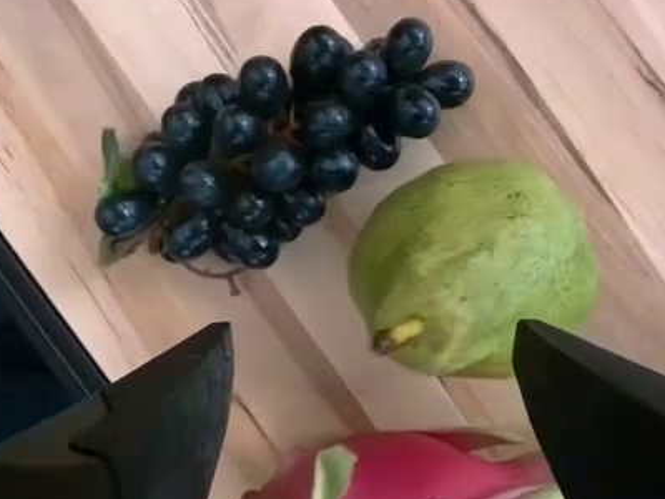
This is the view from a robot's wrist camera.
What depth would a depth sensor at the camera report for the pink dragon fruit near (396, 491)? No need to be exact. Roughly 17 cm
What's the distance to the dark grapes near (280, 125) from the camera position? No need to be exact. Roughly 19 cm
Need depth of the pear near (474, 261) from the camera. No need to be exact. Roughly 15 cm
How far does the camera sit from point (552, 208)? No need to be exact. Roughly 16 cm
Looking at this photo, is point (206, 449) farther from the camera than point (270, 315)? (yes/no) No
